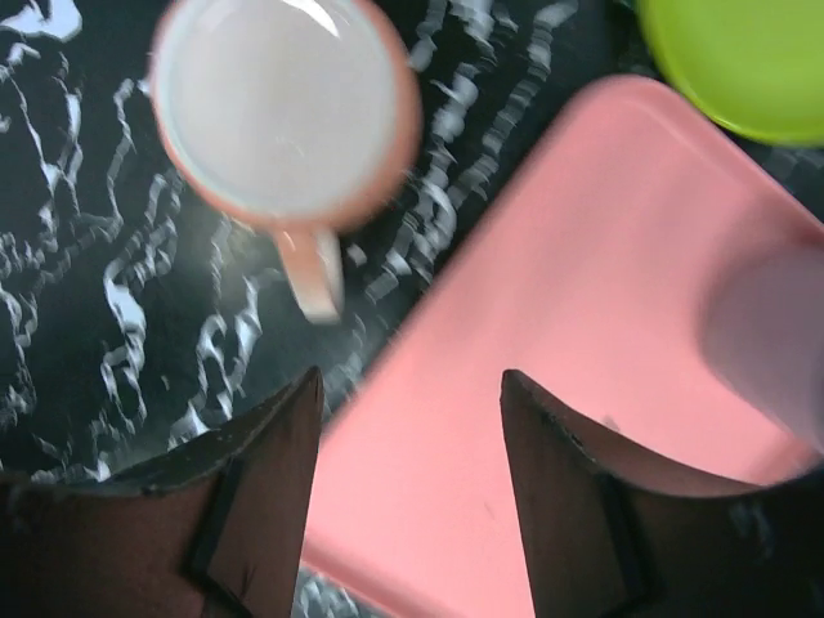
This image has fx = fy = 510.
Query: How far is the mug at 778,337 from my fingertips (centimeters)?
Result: Around 16.0 cm
